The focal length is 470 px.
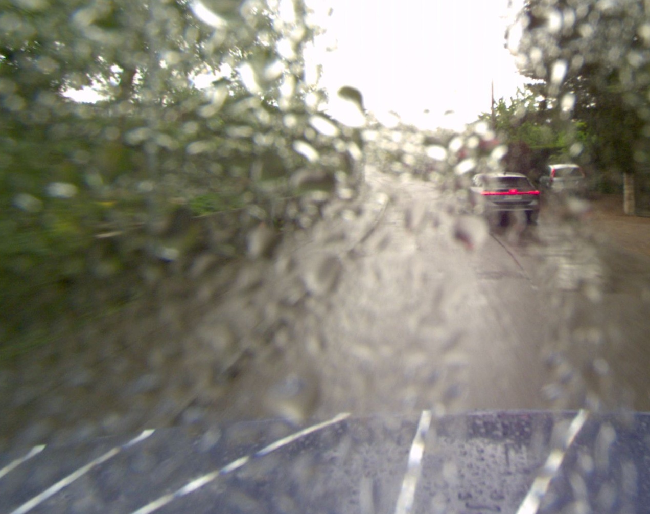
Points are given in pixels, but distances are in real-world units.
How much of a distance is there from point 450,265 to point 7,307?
6111mm

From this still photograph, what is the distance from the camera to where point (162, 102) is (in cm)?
3089

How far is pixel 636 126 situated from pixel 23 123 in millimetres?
20529

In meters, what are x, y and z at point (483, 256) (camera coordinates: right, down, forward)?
(3.19, 0.03, 8.96)

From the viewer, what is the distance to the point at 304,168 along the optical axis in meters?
16.1

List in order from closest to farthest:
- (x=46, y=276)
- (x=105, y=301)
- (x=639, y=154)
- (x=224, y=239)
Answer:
1. (x=46, y=276)
2. (x=105, y=301)
3. (x=224, y=239)
4. (x=639, y=154)

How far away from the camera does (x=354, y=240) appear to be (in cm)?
1109

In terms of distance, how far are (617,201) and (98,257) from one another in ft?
58.9

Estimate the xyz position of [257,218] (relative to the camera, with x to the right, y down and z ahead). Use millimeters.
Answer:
(-1185, -778, 9483)

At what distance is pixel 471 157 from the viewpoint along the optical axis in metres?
22.9

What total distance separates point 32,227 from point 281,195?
6.71 meters

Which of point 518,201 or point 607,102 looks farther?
point 607,102

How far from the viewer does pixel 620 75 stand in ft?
40.0

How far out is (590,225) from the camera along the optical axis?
12597 mm

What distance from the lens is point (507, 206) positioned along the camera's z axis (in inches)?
476

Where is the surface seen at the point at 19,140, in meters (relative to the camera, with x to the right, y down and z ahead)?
(-9.32, -3.83, 16.80)

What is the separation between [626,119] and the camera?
493 inches

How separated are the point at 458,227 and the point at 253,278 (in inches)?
307

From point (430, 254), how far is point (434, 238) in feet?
7.50

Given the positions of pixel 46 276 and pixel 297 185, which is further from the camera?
pixel 297 185

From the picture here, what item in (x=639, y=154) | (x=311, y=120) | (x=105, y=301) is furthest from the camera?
(x=311, y=120)

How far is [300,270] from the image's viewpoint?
8.07 metres

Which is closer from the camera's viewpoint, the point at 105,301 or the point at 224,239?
the point at 105,301
